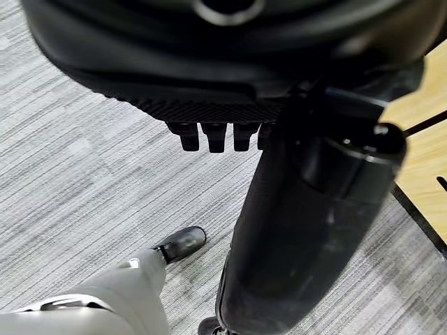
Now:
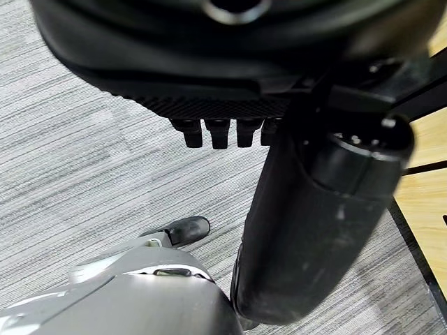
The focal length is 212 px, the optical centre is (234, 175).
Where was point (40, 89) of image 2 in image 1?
[15, 131]
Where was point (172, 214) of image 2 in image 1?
[166, 229]
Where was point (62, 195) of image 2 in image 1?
[53, 231]
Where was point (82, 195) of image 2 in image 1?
[72, 227]
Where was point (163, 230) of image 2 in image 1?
[158, 247]
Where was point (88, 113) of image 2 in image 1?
[65, 145]
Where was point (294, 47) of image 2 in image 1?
on the gripper
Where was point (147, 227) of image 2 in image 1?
[142, 247]
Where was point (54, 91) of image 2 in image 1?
[29, 130]
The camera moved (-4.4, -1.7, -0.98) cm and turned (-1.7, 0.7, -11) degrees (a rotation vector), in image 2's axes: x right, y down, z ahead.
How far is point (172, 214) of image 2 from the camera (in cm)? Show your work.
Match in image 1: (166, 229)
Lens distortion: small
With the camera's turn undone = (166, 229) rotated by (1.7, -0.7, 11) degrees = (155, 208)
Parallax in x = 155 − 172 = -17 px
Pixels from centre = 155 − 234 = -79 px
Depth = (focal length × move right − pixels from centre × move ahead) / parallax = (212 × (-4.4) − (-79) × (-0.98)) / (-17) = (-932.8 − 77.42) / (-17) = -1010.22 / (-17) = 59.4 cm
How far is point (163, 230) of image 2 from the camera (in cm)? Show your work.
Match in image 1: (158, 247)
Lens distortion: small
With the camera's turn undone = (158, 247) rotated by (1.7, -0.7, 11) degrees = (144, 224)
Parallax in x = 144 − 163 = -19 px
Pixels from centre = 144 − 234 = -90 px
Depth = (focal length × move right − pixels from centre × move ahead) / parallax = (212 × (-4.4) − (-90) × (-0.98)) / (-19) = (-932.8 − 88.2) / (-19) = -1021 / (-19) = 53.7 cm
